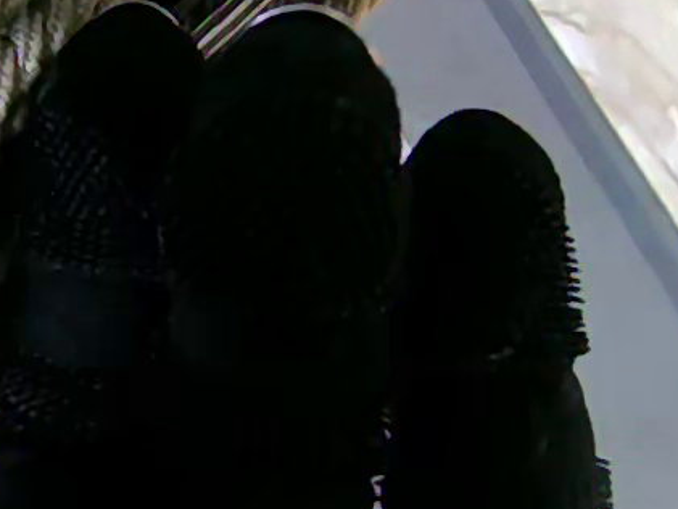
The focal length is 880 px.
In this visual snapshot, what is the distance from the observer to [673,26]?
0.368 m

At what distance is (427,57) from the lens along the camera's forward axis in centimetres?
46.3

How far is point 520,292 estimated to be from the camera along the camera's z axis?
11.1 centimetres

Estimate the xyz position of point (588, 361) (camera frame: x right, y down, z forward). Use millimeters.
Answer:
(99, 45, 432)

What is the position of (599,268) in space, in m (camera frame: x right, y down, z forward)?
(0.107, 0.005, 0.444)

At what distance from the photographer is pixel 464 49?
466 mm

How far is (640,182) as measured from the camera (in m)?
0.455

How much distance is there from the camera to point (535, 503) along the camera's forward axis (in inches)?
4.34

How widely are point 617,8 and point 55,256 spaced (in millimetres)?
353

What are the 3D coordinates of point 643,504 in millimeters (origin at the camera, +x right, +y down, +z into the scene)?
(115, 100, 418)

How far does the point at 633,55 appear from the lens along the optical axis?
407 mm

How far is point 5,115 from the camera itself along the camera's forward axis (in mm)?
90

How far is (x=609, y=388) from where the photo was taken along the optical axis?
0.430 m

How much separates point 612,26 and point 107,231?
0.358 metres
